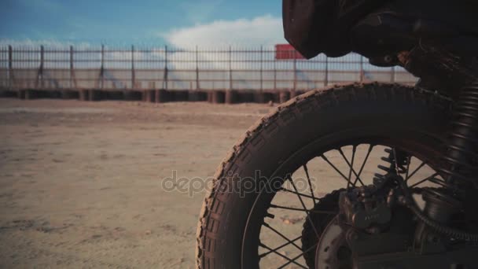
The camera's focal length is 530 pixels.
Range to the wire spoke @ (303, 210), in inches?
Approximately 44 inches.
